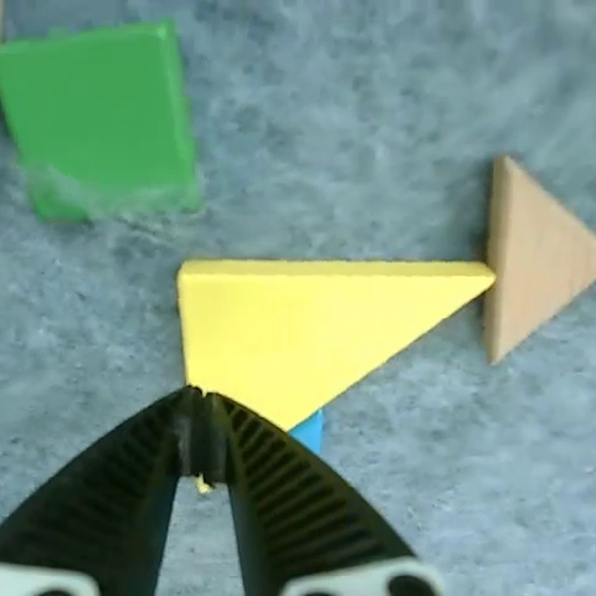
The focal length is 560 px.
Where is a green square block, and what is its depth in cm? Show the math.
Pixel: (93, 99)
Edge pixels: (80, 34), (109, 213)
Apparent size = sqrt((109 - 80)^2 + (213 - 34)^2) = 181 px
Real size: about 3.4 cm
Depth = focal length * real size / apparent size = 560 * 3.4 / 181 = 10.5 cm
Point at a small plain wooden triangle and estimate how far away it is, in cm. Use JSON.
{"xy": [545, 257], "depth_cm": 11.6}
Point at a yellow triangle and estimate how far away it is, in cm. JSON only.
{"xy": [281, 334], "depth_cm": 12.7}
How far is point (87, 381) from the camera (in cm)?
14.8
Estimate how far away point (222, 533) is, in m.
0.17
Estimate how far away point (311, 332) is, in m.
0.13
